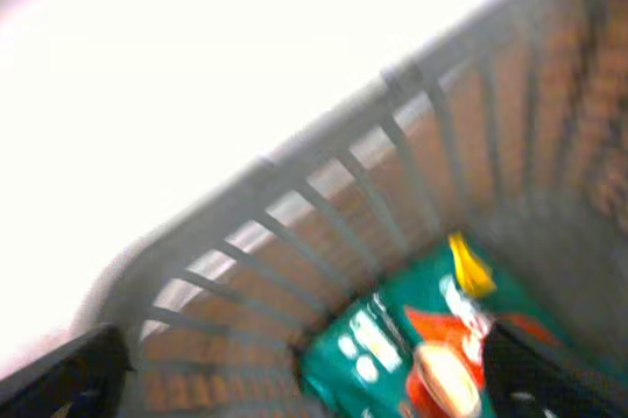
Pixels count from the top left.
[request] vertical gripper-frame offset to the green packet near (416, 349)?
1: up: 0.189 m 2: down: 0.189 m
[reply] 2: down: 0.189 m
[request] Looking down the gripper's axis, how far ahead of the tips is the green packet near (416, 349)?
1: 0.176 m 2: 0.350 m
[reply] 1: 0.176 m
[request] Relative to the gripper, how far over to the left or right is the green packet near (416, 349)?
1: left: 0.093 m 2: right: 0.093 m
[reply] 2: right: 0.093 m
